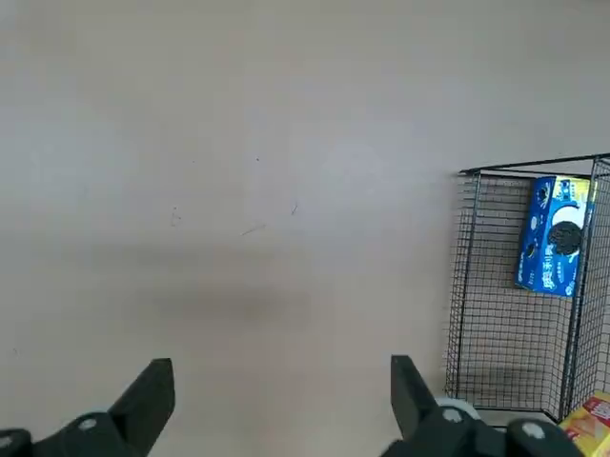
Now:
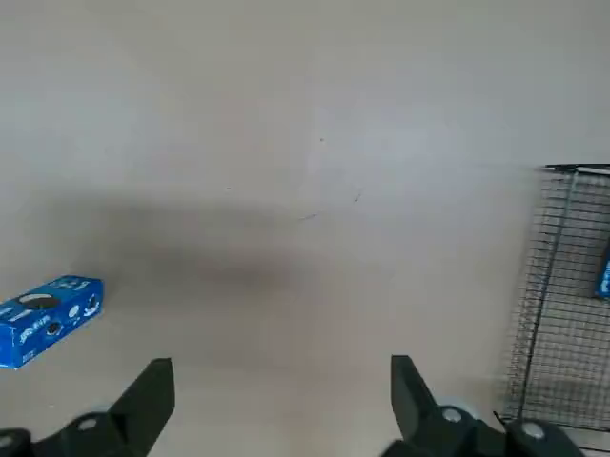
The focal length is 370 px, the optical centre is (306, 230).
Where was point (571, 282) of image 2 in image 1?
[491, 274]
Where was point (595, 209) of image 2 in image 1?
[505, 208]
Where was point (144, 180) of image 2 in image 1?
[93, 201]
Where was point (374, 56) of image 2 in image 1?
[299, 81]
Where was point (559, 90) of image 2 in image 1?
[463, 105]
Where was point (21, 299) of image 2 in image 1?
out of view
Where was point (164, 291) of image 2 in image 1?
[116, 307]
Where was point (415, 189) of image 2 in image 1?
[345, 198]
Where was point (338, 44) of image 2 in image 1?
[267, 71]
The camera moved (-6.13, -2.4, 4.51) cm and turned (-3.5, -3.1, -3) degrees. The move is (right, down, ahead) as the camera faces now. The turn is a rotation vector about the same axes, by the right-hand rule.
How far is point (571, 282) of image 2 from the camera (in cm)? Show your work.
Same point in image 1: (491, 274)
Lens distortion: small
With the camera's turn undone = (491, 274) rotated by (3.5, 3.1, 3) degrees = (513, 263)
Shift in x = 513 - 571 = -58 px
Pixels from centre = 513 - 306 = 207 px
Depth = (focal length * move right - pixels from centre * move ahead) / shift = (370 * (-6.13) - 207 * 4.51) / (-58) = (-2268.1 - 933.57) / (-58) = -3201.67 / (-58) = 55.2 cm
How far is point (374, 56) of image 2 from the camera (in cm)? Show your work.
Same point in image 1: (299, 81)
Lens distortion: small
With the camera's turn undone = (299, 81) rotated by (3.5, 3.1, 3) degrees = (328, 54)
Shift in x = 328 - 374 = -46 px
Pixels from centre = 328 - 306 = 22 px
Depth = (focal length * move right - pixels from centre * move ahead) / shift = (370 * (-6.13) - 22 * 4.51) / (-46) = (-2268.1 - 99.22) / (-46) = -2367.32 / (-46) = 51.5 cm
